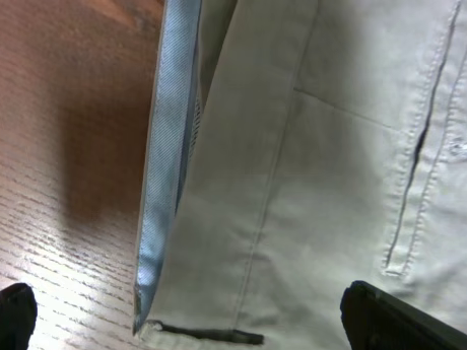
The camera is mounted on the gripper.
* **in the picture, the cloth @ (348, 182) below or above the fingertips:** Above.
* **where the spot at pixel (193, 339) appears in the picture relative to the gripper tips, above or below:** Below.
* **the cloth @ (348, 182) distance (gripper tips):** 0.122 metres.
